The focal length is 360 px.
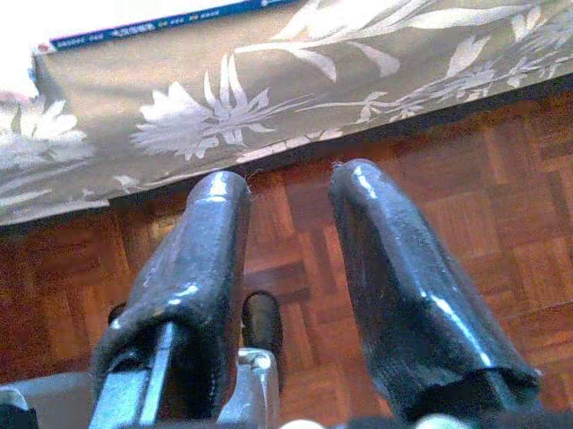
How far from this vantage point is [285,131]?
47.4 cm

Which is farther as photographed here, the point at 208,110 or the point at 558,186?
the point at 558,186

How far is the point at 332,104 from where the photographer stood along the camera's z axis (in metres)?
0.43

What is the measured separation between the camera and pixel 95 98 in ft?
1.00

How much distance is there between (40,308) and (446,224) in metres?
0.83

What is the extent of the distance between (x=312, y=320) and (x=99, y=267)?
433mm

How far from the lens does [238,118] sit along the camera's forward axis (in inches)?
15.47

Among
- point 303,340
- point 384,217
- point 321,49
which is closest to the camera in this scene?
point 384,217

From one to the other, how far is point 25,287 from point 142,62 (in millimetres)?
637

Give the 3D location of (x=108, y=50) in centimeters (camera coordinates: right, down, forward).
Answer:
(-13.9, -12.5, 28.2)

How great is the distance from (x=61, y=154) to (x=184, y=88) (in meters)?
0.15

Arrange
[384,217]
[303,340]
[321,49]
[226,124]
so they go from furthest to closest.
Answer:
1. [303,340]
2. [226,124]
3. [321,49]
4. [384,217]

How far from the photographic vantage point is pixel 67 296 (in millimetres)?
706

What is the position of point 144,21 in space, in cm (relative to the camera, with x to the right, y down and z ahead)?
(-10.8, -14.4, 27.4)

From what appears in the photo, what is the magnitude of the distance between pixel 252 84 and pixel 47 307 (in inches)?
25.67

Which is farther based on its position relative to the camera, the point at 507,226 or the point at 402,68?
the point at 507,226

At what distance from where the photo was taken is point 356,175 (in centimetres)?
8.4

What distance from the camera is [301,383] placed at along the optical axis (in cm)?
70.3

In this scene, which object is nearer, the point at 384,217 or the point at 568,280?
the point at 384,217

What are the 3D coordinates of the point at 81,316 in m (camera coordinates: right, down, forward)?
(-0.401, 0.211, 0.703)

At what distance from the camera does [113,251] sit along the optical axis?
0.71 meters

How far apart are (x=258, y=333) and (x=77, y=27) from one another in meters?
0.54

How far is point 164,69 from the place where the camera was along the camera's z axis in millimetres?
301
